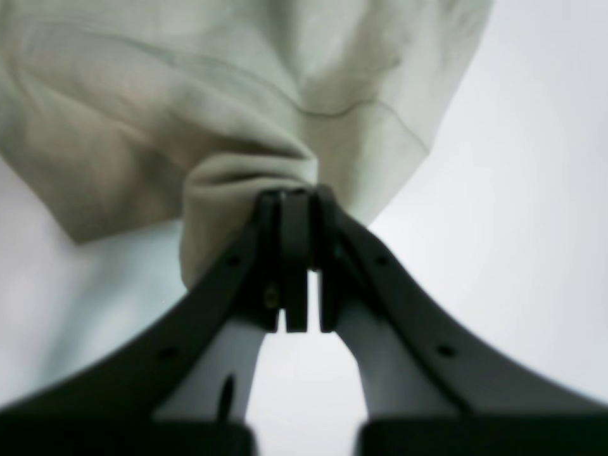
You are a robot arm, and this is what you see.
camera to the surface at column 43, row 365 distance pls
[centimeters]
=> The surface at column 43, row 365 sits about 15.6 centimeters away.
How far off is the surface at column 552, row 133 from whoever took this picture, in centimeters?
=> Depth: 26.0 centimeters.
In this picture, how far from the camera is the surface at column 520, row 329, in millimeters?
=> I'd estimate 278 millimeters.
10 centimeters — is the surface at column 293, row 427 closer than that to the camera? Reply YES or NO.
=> NO.
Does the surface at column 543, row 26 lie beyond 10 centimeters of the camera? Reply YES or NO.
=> YES.
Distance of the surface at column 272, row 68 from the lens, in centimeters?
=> 15.3 centimeters.
